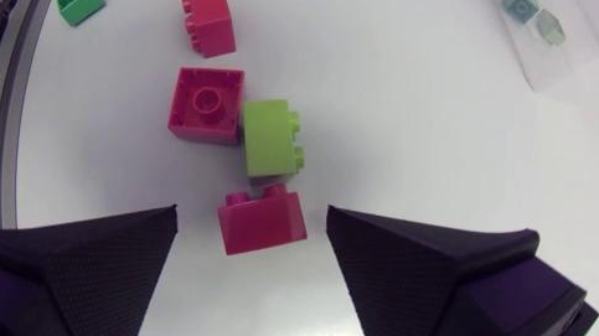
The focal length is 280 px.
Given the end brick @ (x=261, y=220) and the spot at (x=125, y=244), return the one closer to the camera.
spot at (x=125, y=244)
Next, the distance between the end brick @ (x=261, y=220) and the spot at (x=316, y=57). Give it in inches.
4.0
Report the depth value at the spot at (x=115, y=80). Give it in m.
0.138
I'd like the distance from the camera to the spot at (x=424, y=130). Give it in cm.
15.8
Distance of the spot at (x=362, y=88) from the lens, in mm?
157
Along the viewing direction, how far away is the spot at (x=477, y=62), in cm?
17.7
